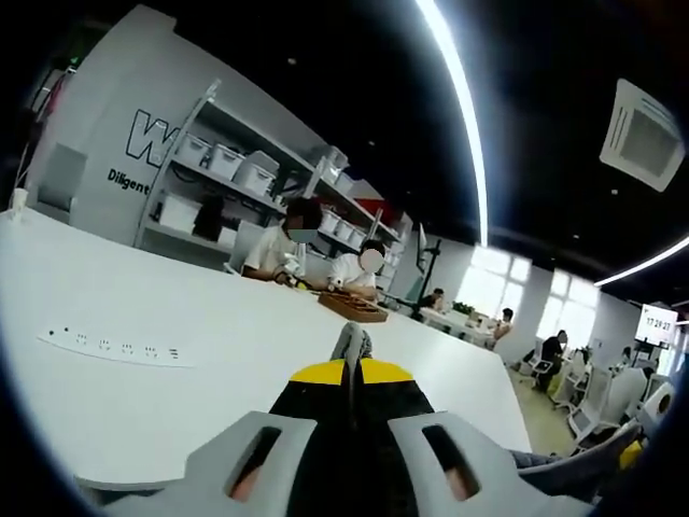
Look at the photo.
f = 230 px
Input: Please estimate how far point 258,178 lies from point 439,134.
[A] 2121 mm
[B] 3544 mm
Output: [A] 2121 mm
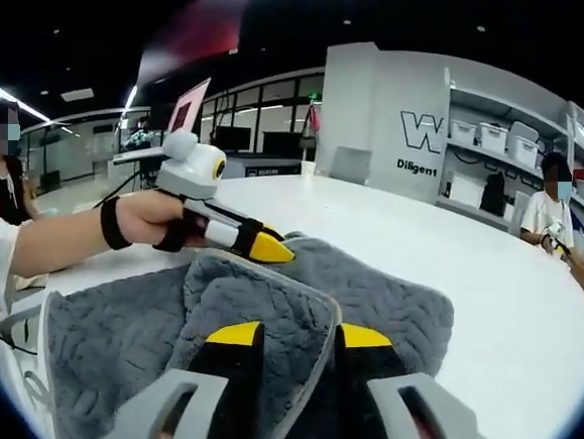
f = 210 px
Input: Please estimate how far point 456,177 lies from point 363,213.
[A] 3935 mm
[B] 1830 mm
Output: [B] 1830 mm
